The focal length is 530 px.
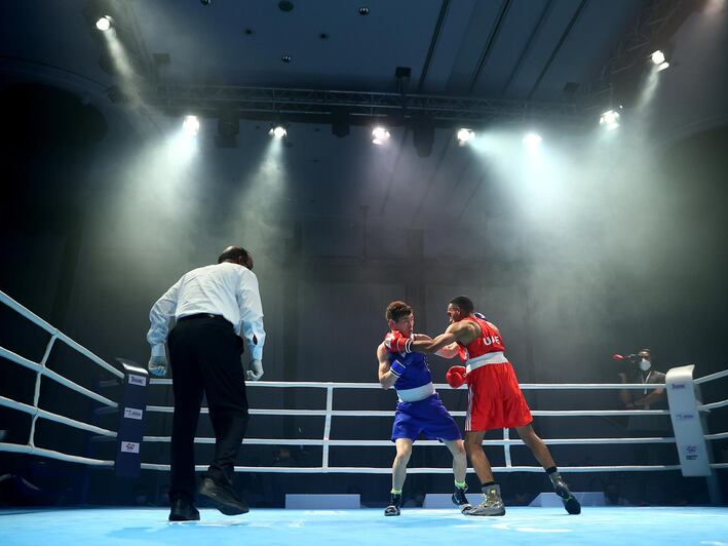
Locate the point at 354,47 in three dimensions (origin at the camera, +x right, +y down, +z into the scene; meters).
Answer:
(-0.11, -2.54, 6.01)

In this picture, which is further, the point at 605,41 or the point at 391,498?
the point at 605,41

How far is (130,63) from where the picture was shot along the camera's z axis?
6.03 metres

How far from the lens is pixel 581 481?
27.7 feet

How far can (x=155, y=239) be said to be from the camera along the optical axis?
31.3 feet

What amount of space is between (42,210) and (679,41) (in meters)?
9.10

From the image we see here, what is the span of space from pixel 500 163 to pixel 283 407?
5481mm

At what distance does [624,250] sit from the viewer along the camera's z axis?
362 inches

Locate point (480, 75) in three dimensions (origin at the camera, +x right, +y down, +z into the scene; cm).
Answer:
(143, -243, 657)

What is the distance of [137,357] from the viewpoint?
9.16 m

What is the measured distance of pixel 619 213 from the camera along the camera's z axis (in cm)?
888

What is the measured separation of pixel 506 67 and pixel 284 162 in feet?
11.6

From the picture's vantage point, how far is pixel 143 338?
9.30 meters

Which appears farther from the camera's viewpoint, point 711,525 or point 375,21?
point 375,21

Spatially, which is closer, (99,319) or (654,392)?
(654,392)

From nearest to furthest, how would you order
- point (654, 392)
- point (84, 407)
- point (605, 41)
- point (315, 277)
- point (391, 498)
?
point (391, 498) → point (654, 392) → point (605, 41) → point (84, 407) → point (315, 277)

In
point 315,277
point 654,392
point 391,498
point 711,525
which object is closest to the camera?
point 711,525

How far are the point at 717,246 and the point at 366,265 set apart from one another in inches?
225

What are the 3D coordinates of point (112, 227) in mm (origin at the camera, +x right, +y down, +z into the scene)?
(-4346, -789, 9116)

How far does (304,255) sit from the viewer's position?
10.3 metres

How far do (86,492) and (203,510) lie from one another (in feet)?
3.14

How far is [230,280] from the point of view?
248cm

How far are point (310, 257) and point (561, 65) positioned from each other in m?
5.59
